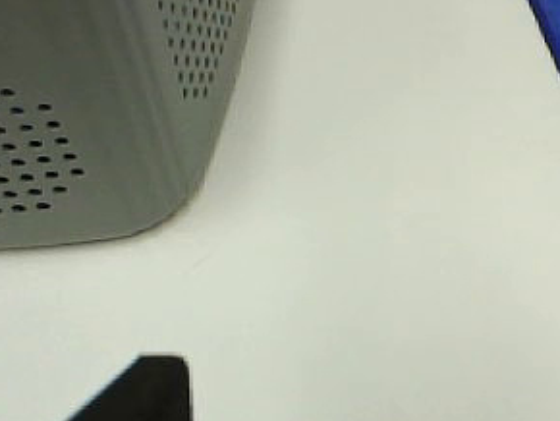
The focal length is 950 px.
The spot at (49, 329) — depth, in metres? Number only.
0.447
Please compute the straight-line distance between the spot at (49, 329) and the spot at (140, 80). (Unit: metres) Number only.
0.125
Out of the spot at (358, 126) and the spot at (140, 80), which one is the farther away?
spot at (358, 126)
